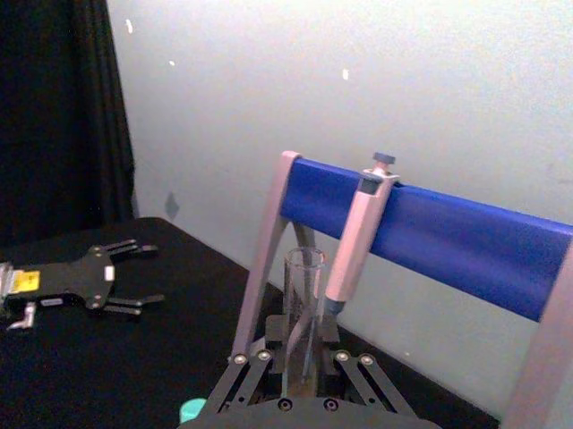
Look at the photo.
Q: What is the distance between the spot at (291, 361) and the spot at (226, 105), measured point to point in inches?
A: Approximately 22.3 in.
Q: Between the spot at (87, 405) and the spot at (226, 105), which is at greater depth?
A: the spot at (226, 105)
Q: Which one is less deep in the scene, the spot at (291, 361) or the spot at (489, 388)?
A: Pretty sure it's the spot at (291, 361).
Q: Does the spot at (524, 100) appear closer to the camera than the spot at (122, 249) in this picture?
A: yep
